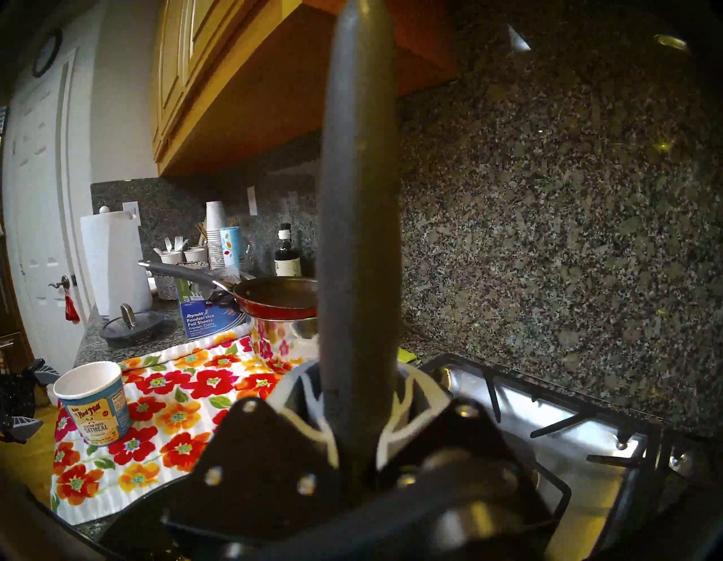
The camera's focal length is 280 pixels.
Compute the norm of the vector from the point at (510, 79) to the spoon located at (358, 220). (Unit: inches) 17.1 inches
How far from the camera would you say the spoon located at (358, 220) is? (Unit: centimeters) 5.8 centimeters
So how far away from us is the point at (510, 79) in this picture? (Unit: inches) 13.0 inches
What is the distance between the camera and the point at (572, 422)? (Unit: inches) 10.4 inches
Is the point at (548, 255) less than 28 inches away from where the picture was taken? yes
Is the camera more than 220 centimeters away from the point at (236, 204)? no
